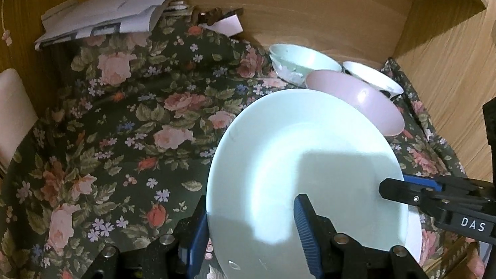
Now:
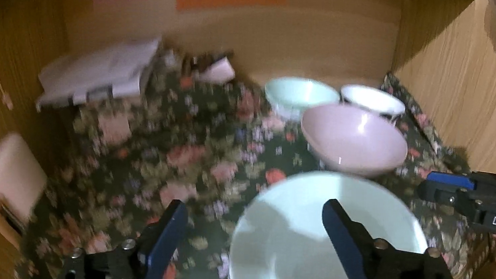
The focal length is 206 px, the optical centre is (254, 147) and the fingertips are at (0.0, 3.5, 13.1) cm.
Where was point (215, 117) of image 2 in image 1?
[217, 69]
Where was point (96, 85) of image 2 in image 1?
[103, 22]
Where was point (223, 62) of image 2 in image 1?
[232, 18]
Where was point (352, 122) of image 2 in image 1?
[353, 92]
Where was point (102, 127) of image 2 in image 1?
[101, 67]
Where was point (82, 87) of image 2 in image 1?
[87, 25]
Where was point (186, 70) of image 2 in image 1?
[195, 19]
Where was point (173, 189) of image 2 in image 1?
[168, 133]
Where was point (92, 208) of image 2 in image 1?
[80, 151]
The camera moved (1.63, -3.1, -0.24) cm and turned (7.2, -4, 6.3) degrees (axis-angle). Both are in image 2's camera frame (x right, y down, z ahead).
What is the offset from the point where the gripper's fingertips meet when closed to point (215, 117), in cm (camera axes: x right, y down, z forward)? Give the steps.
Match in image 1: (217, 69)
Lens distortion: too large to triangulate
Estimated depth ~ 34.8 cm
Right of the camera ~ -6.7 cm
Down from the camera ~ -5.2 cm
From the fingertips = (right, down, depth) - fingertips = (-6.7, -5.2, 34.8) - (0.0, 3.5, 13.1) = (-6.7, -8.7, 21.7) cm
If I closed now, would that point be between the fingertips? no
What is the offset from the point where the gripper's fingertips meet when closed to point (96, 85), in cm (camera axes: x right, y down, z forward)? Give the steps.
Match in image 1: (103, 22)
Lens distortion: too large to triangulate
Estimated depth ~ 19.7 cm
Right of the camera ~ -20.2 cm
Down from the camera ~ -7.9 cm
From the fingertips = (right, down, depth) - fingertips = (-20.2, -7.9, 19.7) - (0.0, 3.5, 13.1) = (-20.2, -11.4, 6.6) cm
If I closed now, would that point be between the fingertips? no
